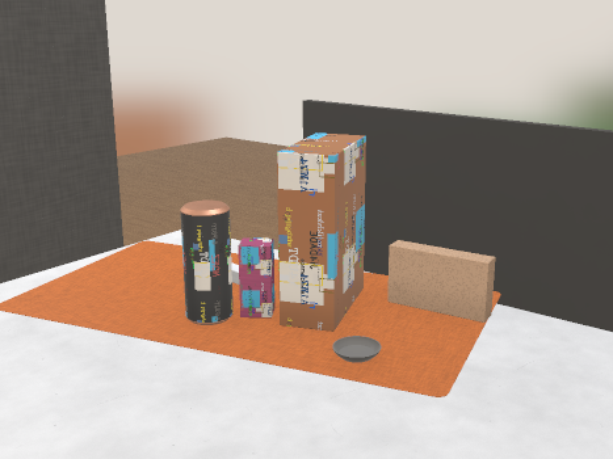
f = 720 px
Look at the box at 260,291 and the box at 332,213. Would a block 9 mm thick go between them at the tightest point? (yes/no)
Yes.
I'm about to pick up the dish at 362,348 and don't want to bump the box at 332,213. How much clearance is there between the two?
36 mm.
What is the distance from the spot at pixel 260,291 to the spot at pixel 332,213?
138 mm.
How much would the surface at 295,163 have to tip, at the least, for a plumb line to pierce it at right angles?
90°.
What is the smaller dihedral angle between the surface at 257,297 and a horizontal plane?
90°.
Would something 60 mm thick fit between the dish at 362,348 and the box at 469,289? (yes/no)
Yes.
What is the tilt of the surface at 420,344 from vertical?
90°.
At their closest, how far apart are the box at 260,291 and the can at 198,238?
9 mm.
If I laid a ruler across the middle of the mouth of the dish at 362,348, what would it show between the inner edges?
48 mm.
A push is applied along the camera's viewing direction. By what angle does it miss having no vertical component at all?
17°.
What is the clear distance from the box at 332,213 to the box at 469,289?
39 mm.
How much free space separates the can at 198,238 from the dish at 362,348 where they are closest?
142 mm.
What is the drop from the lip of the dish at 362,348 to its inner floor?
7 mm.
